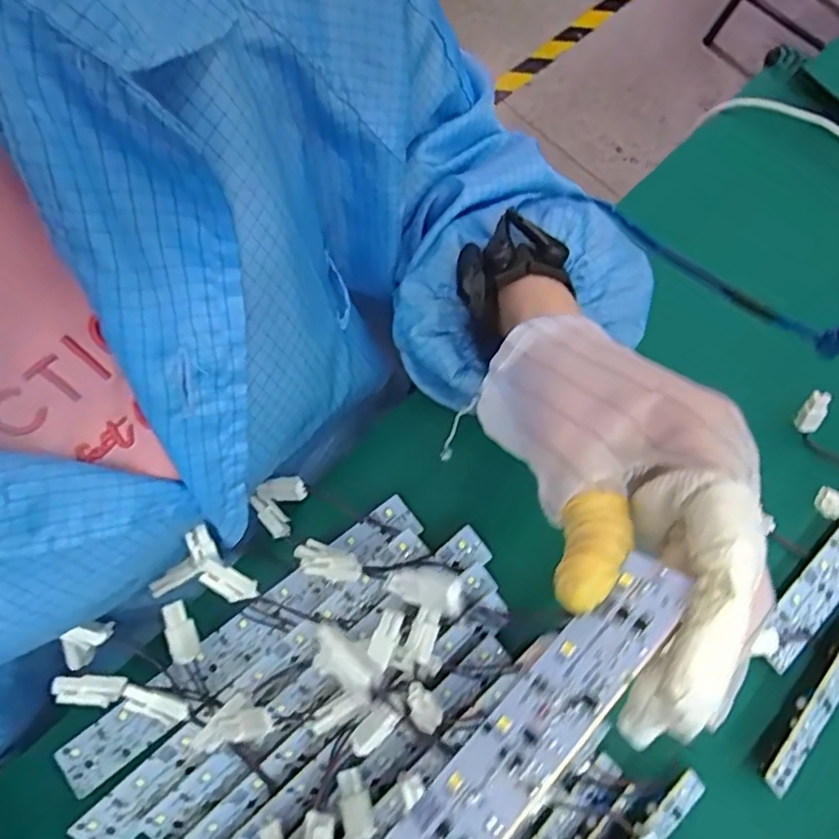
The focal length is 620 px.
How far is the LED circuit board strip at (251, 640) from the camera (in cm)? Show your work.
Edges: (66, 779), (409, 509)
Physical span ≈ 21.3 cm
Span in the image = √((409 - 66)² + (779 - 509)²) = 437 px
Depth = focal length × physical span / span in the image = 620 × 21.3 / 437 = 30.2 cm
